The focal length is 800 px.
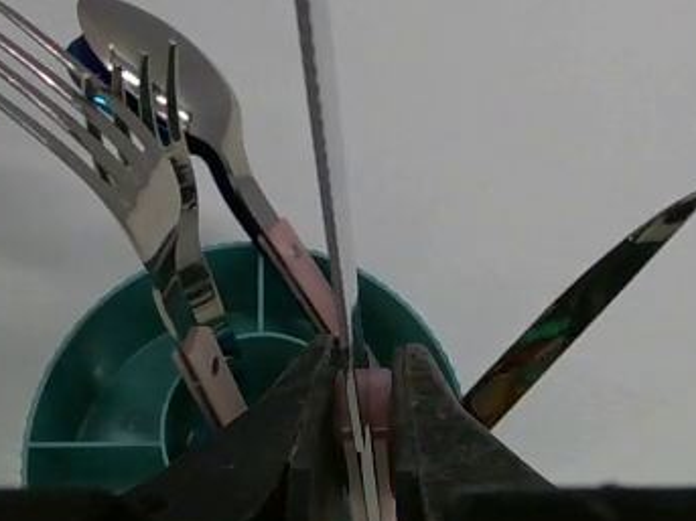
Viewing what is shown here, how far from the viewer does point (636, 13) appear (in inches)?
19.76

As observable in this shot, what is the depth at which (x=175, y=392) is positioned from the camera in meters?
0.243

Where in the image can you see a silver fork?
(82, 118)

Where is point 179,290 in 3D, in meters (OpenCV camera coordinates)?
(-0.044, 0.008, 0.215)

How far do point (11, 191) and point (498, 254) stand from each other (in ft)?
0.790

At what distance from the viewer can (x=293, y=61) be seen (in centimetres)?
44.2

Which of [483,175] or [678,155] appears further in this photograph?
[678,155]

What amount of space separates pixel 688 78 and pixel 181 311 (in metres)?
0.396

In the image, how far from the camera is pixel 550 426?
0.378 m

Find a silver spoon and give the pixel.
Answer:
[163, 76]

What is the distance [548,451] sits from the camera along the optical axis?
0.372 metres

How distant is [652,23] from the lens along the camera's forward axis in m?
0.501

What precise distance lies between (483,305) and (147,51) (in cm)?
21.3

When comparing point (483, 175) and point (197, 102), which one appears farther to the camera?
point (483, 175)

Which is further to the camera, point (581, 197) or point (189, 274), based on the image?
point (581, 197)

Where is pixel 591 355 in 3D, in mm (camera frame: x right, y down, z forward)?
(124, 49, 397)

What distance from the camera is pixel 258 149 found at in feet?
1.363

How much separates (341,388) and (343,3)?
384 mm

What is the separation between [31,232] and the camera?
379mm
